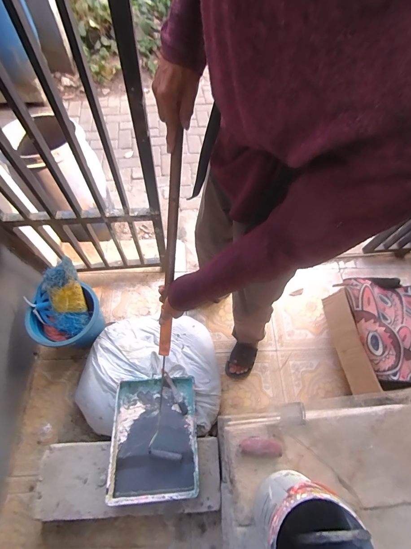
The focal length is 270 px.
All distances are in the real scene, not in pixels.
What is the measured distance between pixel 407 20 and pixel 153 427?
1115mm

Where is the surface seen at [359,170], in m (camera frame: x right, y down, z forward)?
(0.108, -0.074, 0.187)

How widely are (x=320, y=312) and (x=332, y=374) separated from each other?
0.281 meters

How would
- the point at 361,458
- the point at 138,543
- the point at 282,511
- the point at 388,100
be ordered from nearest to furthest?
the point at 388,100
the point at 282,511
the point at 361,458
the point at 138,543

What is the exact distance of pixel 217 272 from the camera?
18.22 inches

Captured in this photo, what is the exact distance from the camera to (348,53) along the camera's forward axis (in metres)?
0.157

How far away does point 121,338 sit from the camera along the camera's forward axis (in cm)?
107.3

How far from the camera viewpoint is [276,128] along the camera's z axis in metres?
0.240

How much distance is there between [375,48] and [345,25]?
0.072 ft

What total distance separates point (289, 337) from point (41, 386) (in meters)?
1.086

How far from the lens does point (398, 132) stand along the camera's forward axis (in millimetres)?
153

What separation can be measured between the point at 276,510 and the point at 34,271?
113.6cm

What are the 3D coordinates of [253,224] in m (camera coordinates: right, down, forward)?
(0.088, -0.091, 0.490)

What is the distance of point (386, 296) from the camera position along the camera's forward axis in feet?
3.734

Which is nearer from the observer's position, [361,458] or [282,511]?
[282,511]

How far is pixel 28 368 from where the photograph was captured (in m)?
1.086

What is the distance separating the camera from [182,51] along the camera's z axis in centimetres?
38.0

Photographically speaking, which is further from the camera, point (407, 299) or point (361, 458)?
point (407, 299)

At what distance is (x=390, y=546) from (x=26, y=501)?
111.9 cm

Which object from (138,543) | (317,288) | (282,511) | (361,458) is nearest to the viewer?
(282,511)

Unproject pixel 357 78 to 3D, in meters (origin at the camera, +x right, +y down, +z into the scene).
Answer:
(0.092, -0.119, 0.161)

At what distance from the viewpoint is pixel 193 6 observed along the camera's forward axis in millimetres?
356

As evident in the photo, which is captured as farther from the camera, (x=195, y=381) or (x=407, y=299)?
(x=407, y=299)
